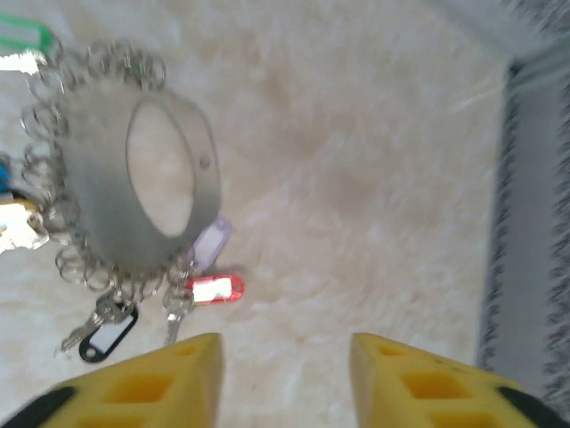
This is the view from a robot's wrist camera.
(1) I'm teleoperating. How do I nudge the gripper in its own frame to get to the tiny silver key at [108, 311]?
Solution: left: 13.2 centimeters, down: 10.4 centimeters, forward: 13.6 centimeters
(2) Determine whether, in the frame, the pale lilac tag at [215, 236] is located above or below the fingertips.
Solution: above
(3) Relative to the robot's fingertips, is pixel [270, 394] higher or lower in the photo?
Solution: lower
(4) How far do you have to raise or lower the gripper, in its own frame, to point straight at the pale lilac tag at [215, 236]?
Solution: down: 7.3 centimeters
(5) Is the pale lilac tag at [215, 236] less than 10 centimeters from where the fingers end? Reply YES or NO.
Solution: NO
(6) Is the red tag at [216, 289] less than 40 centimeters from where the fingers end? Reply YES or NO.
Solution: YES
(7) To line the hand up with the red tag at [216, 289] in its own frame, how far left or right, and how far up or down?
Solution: left: 5.7 centimeters, down: 10.8 centimeters
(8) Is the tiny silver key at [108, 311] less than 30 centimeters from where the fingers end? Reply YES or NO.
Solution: YES
